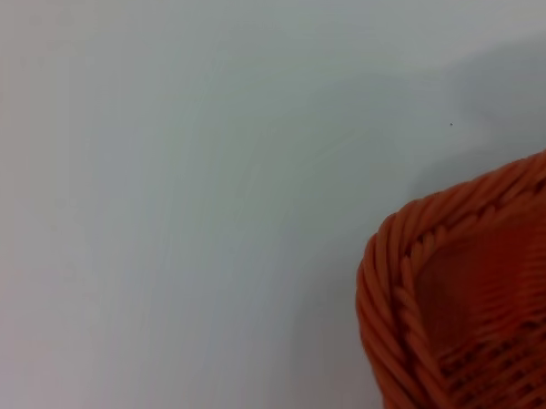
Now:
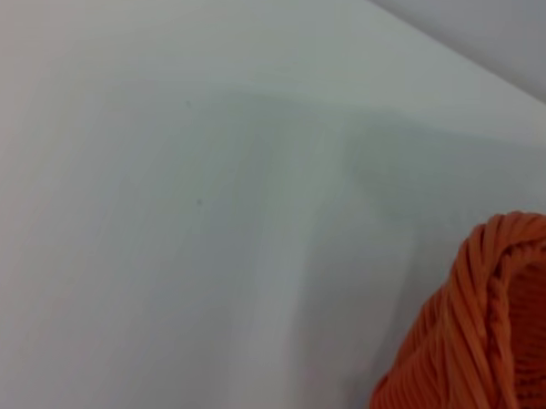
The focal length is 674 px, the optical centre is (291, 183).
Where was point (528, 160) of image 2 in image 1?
out of view
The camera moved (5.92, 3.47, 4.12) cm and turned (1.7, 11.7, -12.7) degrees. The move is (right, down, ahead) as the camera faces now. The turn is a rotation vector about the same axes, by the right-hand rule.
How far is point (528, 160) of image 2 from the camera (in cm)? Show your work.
Match in image 1: out of view, so can't triangulate
Estimated depth ≈ 39.1 cm
